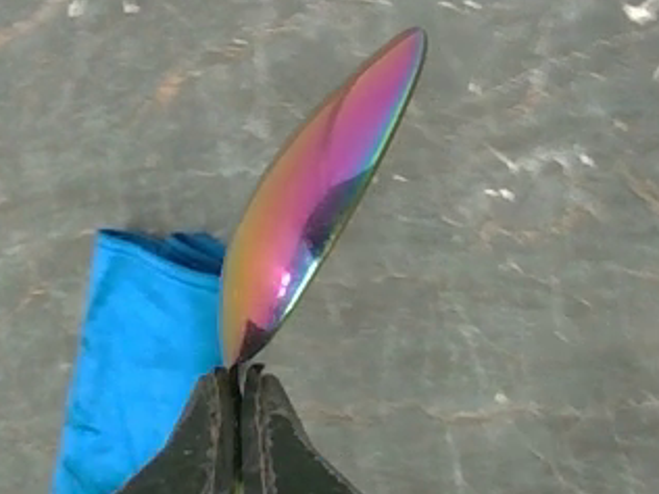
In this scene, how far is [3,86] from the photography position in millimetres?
542

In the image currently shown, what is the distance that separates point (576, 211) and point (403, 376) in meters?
0.09

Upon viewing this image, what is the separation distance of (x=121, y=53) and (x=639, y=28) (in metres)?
0.27

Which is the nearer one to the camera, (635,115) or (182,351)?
(635,115)

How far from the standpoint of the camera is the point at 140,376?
1.407 ft

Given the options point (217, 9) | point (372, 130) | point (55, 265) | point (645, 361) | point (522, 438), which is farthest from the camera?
point (55, 265)

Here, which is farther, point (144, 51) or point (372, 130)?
point (144, 51)

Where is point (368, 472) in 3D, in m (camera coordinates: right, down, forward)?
(0.015, 0.092, 0.366)

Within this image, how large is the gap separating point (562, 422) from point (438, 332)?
0.189 ft

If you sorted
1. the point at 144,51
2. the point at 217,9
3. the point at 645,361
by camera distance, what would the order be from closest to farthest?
the point at 645,361, the point at 217,9, the point at 144,51

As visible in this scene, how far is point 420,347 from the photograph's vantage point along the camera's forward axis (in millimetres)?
356

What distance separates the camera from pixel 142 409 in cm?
42.8

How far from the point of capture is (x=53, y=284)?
50.1cm

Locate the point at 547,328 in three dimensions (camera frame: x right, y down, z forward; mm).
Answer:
(76, 29, 326)

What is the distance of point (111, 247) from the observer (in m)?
0.44

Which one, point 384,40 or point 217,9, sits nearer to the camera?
point 384,40

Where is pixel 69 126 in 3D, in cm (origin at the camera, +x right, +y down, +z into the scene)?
(-14.6, -6.8, 49.9)

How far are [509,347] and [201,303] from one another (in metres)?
0.14

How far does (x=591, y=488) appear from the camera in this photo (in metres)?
0.31

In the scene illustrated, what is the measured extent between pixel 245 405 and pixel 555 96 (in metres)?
0.24

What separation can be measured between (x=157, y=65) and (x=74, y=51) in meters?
0.07

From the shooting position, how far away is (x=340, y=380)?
1.239 feet

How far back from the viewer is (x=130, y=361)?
1.422 feet
